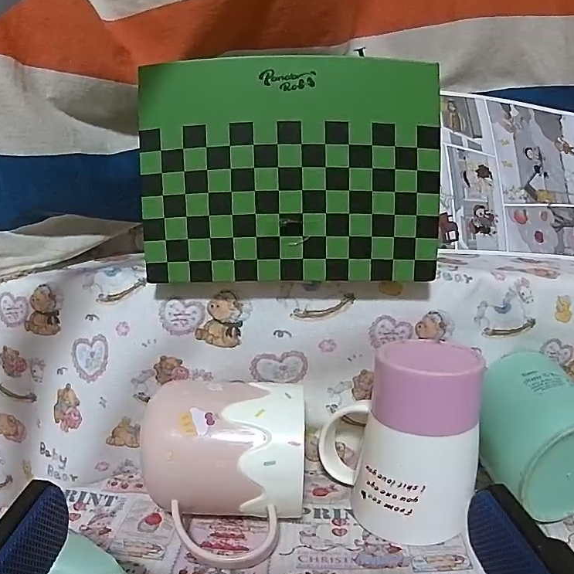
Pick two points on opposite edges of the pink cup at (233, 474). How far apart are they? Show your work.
Physical size ≈ 9.0 cm
Opposite edges: (143, 473), (303, 475)
Size in pixels = √((303 - 143)² + (475 - 473)²) = 160 px
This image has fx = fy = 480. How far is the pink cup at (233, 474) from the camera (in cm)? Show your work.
Depth = focal length · physical size / size in pixels = 480 · 9.0 / 160 = 27.0 cm
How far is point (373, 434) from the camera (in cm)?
26.7
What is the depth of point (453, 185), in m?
0.375
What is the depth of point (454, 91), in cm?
37.8
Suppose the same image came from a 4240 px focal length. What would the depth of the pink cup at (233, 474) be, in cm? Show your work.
Depth = focal length · physical size / size in pixels = 4240 · 9.0 / 160 = 238.5 cm
